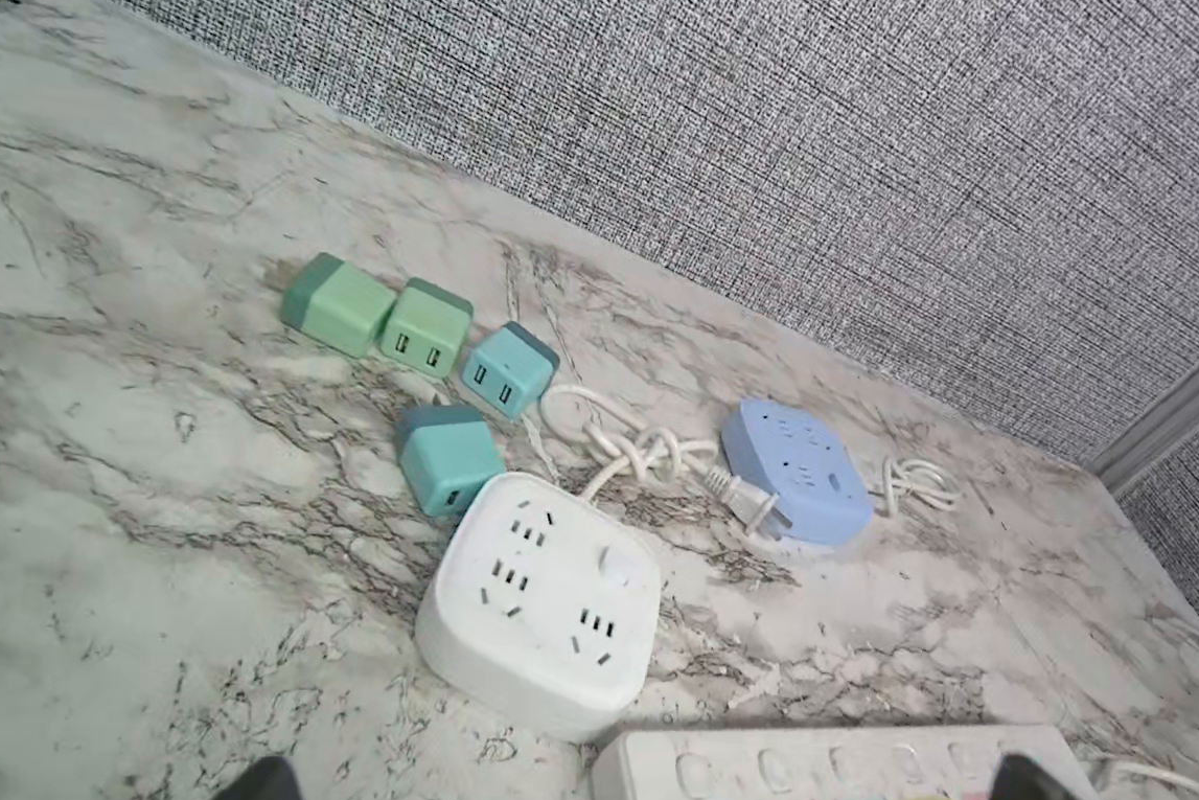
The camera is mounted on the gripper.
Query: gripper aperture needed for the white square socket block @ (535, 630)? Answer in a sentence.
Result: To fit around the white square socket block @ (535, 630), the fingers should spread 3.7 inches.
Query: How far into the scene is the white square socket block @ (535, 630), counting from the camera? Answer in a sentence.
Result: The camera sees the white square socket block @ (535, 630) at a depth of 10.9 inches.
